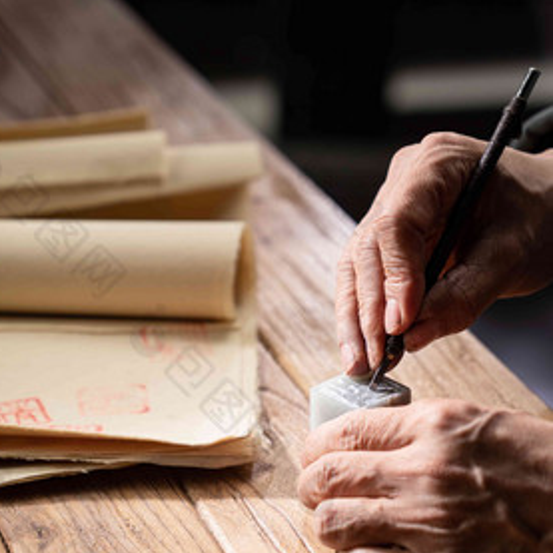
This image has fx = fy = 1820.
From pixel [352, 302], how far is the small metal tool at [462, 208]?
A) 7.7 centimeters
B) 3.7 centimeters
C) 11.1 centimeters
D) 5.4 centimeters
Answer: D
From pixel [70, 414], how far is pixel [72, 532]?
A) 6.8 centimeters
B) 3.4 centimeters
C) 1.8 centimeters
Answer: A
is the small metal tool at [462, 208] further away than 96 centimeters from cam
A) No
B) Yes
Answer: A
